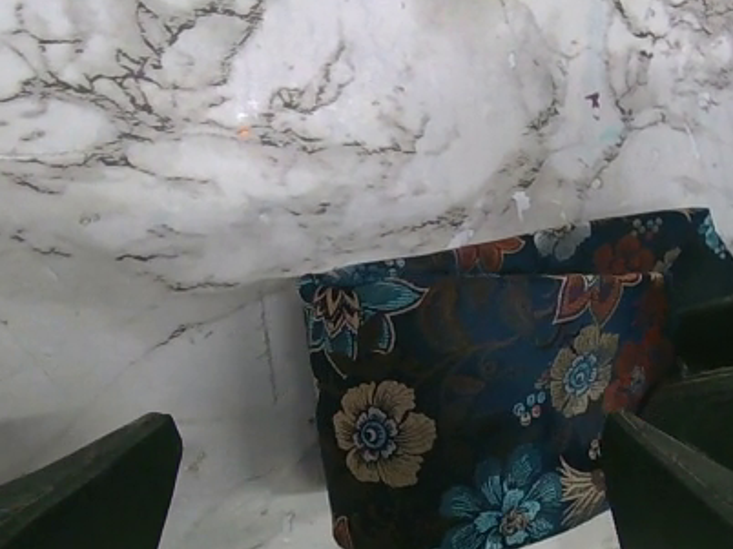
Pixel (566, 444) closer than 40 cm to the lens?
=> Yep
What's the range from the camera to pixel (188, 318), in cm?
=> 18.3 cm
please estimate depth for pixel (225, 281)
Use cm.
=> 18.6 cm
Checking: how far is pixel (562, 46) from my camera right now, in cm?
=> 23.6 cm
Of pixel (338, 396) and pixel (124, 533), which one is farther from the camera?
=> Pixel (338, 396)
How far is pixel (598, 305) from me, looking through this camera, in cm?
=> 17.8 cm
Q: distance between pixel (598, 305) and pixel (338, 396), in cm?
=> 7.0 cm
